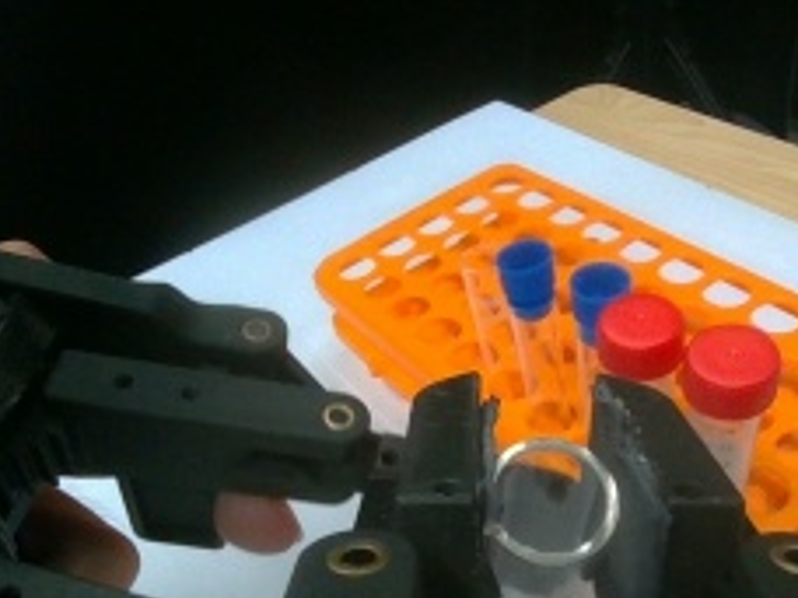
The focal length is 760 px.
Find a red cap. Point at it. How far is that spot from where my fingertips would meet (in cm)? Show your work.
Where the fingertips would meet: at (520, 445), depth ≈ 11.2 cm
Red cap: at (733, 358), depth ≈ 16.5 cm
Ahead = object depth - fingertip depth = 16.5 - 11.2 = 5.3 cm
Right of the fingertips ≈ 5.0 cm
Down from the fingertips ≈ -1.6 cm
Total distance = √(ahead² + right² + down²) = √(5.3² + 5.0² + (-1.6)²) = 7.5 cm
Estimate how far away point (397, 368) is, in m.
0.33
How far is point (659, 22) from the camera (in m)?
1.42
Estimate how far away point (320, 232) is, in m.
0.47
